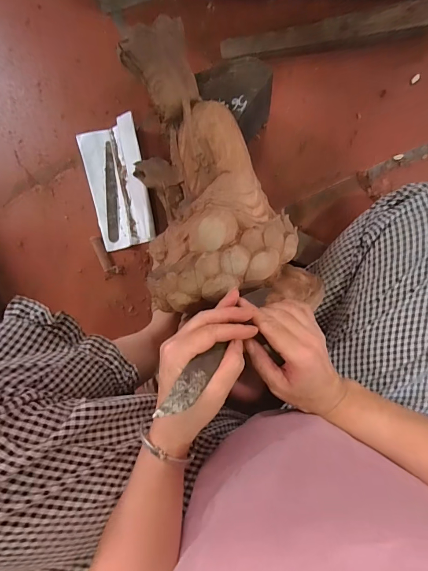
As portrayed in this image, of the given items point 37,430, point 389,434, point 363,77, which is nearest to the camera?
point 37,430

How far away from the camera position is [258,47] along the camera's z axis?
550 millimetres

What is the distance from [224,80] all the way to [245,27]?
20.2 cm

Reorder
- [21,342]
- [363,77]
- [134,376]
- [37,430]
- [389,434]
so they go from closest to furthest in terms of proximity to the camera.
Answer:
[37,430], [389,434], [21,342], [134,376], [363,77]

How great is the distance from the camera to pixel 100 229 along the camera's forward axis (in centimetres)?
62.7

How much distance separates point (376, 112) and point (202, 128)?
0.33 m

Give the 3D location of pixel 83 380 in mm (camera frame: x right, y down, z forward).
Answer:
(-141, 102, 373)

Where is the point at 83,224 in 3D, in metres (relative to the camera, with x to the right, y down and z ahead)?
(-0.238, -0.112, 0.636)

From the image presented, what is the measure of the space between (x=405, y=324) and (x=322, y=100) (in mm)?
397

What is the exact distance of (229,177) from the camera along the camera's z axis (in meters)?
0.41

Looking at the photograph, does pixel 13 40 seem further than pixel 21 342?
Yes

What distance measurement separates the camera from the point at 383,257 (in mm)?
429

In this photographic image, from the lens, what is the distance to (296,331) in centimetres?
35.3

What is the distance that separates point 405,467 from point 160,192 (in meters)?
0.43

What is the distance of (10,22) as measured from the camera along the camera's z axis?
0.64 metres

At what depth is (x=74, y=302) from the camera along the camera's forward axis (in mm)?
646

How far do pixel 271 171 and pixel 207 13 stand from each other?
290 millimetres

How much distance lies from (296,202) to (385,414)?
36.7 centimetres

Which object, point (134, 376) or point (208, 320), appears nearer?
point (208, 320)

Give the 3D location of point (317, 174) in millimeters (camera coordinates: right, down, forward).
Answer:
(175, -187, 585)

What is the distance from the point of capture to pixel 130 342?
0.51 meters

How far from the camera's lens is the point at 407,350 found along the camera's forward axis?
16.13 inches

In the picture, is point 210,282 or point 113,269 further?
point 113,269
